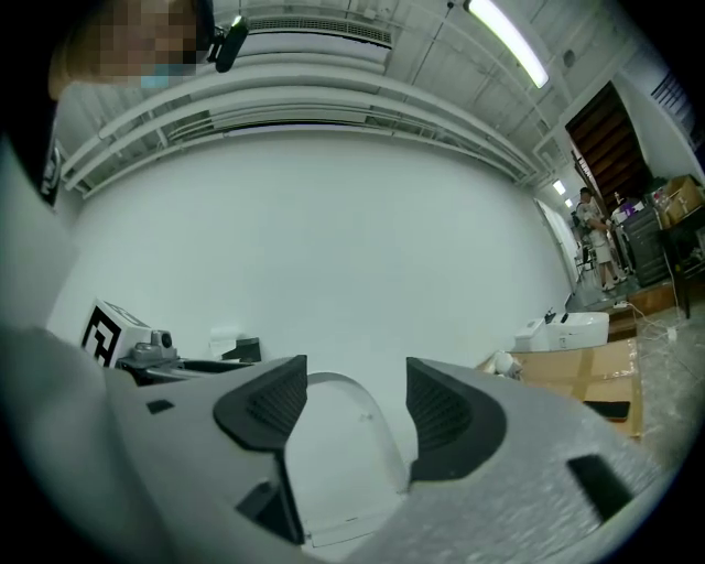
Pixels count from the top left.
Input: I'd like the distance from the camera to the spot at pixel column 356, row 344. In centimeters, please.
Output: about 67.9 cm
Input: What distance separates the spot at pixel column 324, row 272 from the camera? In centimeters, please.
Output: about 74.4 cm
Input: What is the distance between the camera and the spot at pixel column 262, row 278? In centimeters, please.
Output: about 66.6 cm
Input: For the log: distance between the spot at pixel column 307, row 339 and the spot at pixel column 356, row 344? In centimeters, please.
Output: about 20.4 cm
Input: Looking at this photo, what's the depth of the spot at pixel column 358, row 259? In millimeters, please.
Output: about 809 mm
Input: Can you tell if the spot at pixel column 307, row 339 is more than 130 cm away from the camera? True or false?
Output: false
